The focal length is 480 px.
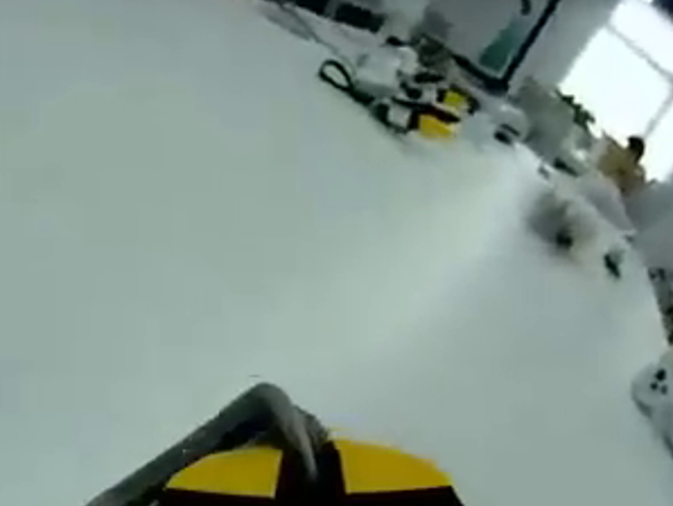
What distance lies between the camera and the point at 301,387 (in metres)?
0.259

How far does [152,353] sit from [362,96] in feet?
2.009

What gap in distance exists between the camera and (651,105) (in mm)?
4333

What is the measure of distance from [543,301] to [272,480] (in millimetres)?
532

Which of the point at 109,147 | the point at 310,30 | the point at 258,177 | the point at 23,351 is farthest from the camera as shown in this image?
the point at 310,30

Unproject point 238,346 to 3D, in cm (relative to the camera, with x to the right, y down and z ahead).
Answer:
(-5.3, 5.2, 25.6)

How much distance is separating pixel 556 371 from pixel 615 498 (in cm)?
14.6

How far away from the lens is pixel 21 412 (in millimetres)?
159

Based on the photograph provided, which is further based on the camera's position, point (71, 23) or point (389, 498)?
point (71, 23)

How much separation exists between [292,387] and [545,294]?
42.8 cm

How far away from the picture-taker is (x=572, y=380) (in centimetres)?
44.0

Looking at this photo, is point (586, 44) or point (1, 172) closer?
point (1, 172)

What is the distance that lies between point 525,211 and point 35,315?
2.591ft

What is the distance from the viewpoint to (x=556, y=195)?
0.711 metres

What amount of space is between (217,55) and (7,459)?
557mm

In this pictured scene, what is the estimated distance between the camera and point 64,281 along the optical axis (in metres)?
0.218

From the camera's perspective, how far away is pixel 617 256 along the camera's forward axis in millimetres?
888

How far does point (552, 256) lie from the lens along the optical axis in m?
0.704

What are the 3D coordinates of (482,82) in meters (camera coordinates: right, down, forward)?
(0.519, -0.589, 1.554)

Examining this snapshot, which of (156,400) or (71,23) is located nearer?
(156,400)

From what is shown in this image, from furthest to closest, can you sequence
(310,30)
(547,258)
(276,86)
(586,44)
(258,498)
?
(586,44)
(310,30)
(547,258)
(276,86)
(258,498)

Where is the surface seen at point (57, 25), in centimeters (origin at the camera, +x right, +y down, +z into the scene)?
(-30.2, -24.7, 41.6)

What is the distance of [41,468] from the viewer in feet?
0.486
